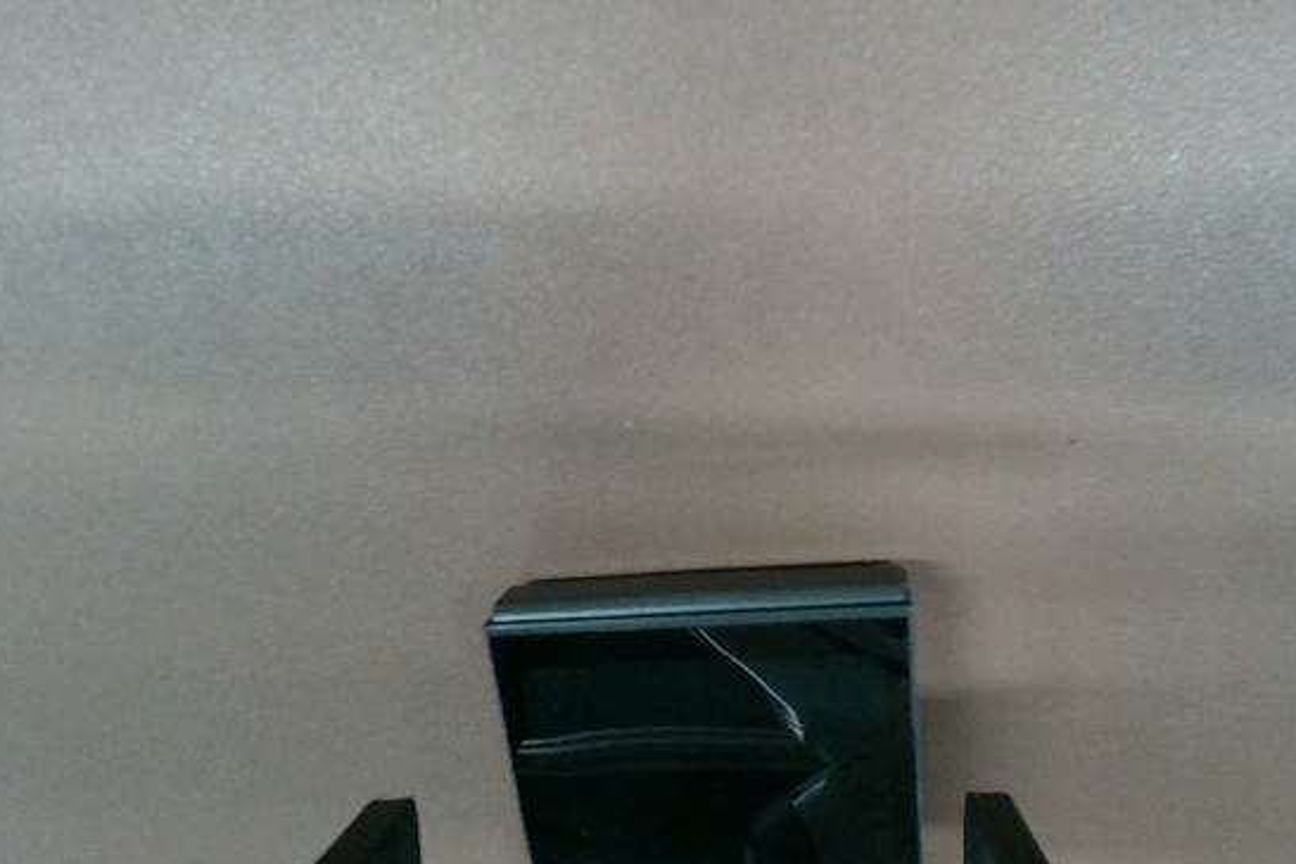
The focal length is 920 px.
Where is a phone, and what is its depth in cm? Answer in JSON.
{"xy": [713, 722], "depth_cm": 15.4}
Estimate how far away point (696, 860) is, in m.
0.16
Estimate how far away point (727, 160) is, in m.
0.14
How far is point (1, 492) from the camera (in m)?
0.17
